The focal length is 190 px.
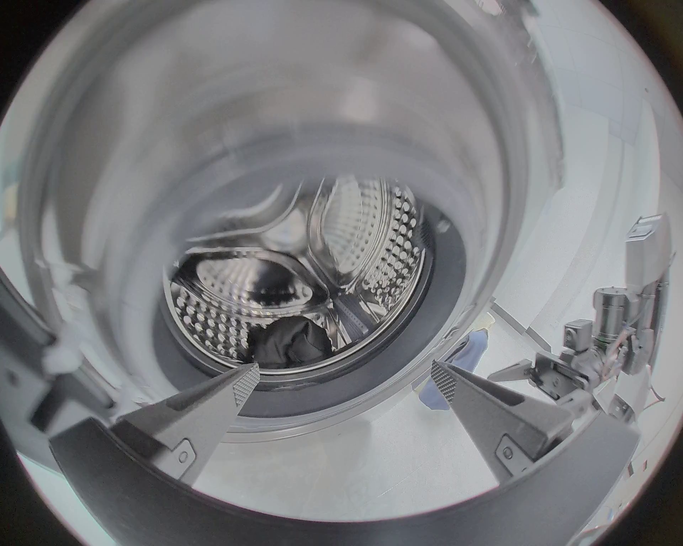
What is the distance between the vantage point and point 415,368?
290mm

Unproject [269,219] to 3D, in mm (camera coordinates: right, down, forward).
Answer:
(-136, -101, 326)

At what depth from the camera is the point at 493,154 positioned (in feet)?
0.305

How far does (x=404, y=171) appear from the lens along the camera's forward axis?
7.5 centimetres

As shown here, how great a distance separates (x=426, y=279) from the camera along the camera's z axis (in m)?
0.229

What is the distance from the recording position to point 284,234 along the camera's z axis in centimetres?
35.9

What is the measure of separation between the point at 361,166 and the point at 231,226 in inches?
13.10

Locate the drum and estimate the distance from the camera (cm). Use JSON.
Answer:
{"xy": [358, 228], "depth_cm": 44.6}

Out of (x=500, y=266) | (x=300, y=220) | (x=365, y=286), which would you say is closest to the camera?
(x=500, y=266)

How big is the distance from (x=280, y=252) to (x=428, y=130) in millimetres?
354

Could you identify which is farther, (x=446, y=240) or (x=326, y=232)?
(x=326, y=232)

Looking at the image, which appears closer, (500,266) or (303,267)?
(500,266)

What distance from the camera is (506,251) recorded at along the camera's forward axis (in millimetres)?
183

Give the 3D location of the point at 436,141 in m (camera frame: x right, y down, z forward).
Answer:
(0.049, -0.069, 0.077)

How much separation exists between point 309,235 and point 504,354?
1.670 meters

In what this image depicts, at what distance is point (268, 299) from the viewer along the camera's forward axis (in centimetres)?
45.9

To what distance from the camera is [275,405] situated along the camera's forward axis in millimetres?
211

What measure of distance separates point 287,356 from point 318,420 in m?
0.127
